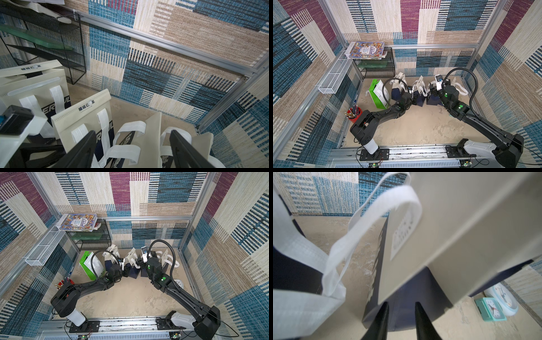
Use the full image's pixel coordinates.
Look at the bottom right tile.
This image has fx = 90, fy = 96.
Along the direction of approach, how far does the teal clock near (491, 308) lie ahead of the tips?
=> Approx. 12.7 cm.
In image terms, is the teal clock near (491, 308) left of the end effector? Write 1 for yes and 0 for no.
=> 0
